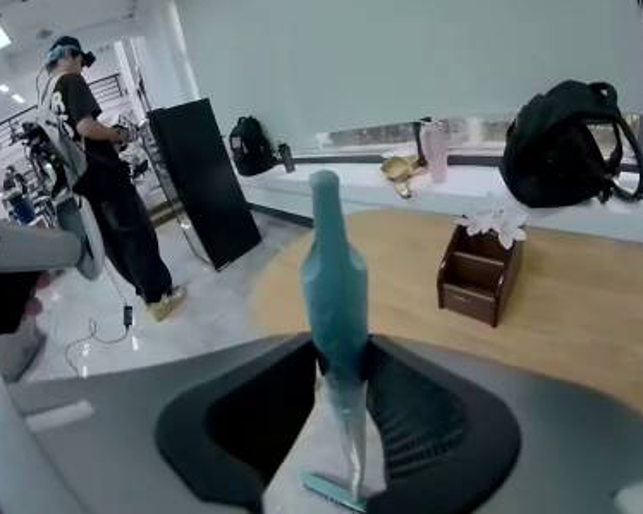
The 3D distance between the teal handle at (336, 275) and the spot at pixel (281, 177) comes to 1.81m.
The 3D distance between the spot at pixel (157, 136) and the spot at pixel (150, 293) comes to 0.87m.
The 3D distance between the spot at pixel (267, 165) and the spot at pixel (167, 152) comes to 0.92m.
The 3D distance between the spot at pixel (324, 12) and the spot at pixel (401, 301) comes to 1.38m.
